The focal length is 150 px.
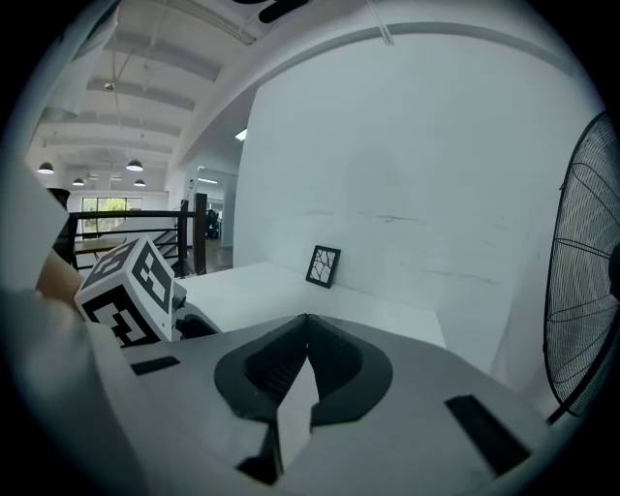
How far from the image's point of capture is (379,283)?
0.478 meters

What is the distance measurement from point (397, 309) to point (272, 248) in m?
0.639

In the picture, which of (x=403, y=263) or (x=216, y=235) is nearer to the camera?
(x=403, y=263)

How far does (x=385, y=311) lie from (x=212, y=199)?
522.3 centimetres

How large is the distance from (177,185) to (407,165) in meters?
5.382

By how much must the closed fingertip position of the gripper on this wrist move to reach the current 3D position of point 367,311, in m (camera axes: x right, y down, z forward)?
(0.181, 0.151, 0.289)

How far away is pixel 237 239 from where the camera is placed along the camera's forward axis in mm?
999

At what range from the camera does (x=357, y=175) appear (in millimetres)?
511

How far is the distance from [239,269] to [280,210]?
355 mm

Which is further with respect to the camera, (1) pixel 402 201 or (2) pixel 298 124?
(2) pixel 298 124

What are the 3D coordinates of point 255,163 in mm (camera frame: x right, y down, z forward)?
(-363, -537, 877)

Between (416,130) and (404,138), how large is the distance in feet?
0.185

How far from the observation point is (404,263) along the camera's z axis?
16.96 inches

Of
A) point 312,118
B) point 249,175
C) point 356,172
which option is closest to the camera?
point 356,172

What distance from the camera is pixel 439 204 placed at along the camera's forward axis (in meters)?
0.363

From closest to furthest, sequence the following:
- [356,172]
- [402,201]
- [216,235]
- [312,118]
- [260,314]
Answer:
[260,314], [402,201], [356,172], [312,118], [216,235]

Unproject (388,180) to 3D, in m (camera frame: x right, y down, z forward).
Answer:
(0.277, -0.218, 0.449)

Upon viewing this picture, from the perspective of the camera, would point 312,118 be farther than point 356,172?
Yes

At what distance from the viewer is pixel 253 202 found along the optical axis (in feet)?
2.891

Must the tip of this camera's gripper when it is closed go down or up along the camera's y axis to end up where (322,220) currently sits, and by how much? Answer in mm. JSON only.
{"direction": "up", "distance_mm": 148}

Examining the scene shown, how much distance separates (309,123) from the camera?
624 millimetres

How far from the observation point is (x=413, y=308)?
400 mm

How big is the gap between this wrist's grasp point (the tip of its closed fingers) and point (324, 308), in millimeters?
331

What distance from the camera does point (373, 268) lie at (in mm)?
490

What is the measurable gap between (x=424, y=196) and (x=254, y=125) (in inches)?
47.61

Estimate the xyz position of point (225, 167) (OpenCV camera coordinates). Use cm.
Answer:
(-260.1, -235.4, 385.9)

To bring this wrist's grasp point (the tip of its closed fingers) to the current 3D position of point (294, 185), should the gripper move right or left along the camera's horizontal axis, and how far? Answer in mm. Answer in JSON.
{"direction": "left", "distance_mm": 63}
